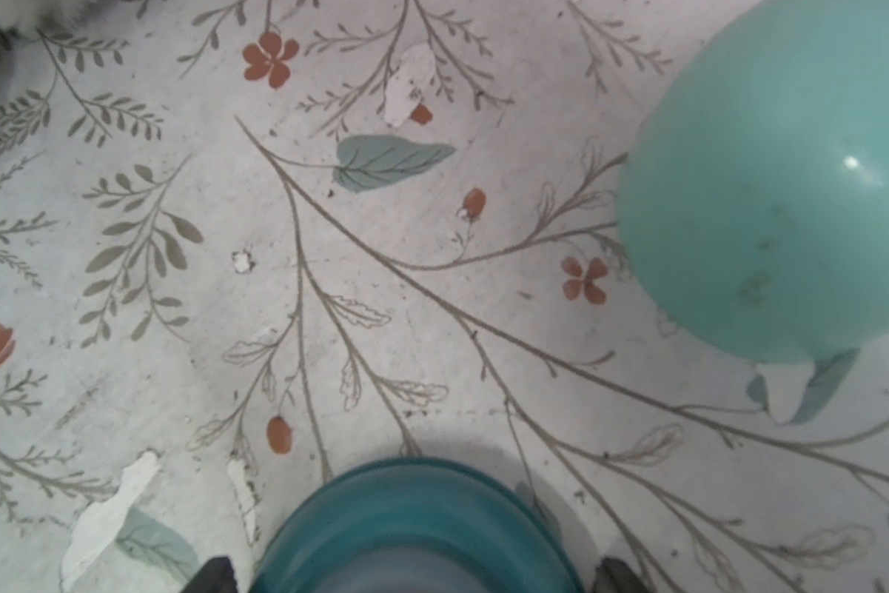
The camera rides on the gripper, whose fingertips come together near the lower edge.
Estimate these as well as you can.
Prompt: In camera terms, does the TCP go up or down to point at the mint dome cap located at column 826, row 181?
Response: up

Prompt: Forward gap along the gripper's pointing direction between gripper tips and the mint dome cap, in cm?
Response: roughly 1.7 cm

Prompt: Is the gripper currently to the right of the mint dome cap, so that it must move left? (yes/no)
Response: no

